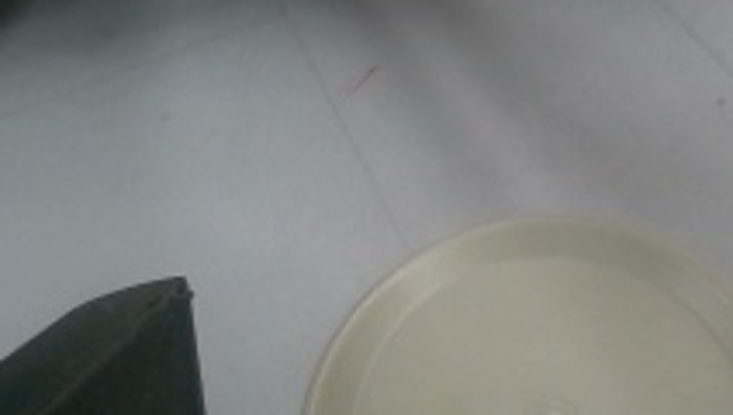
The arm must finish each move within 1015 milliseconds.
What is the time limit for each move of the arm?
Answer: The time limit for each move is 1015 milliseconds.
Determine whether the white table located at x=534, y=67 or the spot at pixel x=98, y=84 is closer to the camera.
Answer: The closer one is the white table located at x=534, y=67.
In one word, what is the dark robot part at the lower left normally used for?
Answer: Gripping
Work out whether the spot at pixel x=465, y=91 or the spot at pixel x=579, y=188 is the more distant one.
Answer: It's the spot at pixel x=465, y=91.
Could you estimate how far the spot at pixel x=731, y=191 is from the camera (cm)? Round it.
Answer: 15 cm from the camera.
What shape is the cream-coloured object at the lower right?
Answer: It is round.
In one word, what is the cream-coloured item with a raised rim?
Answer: Plate
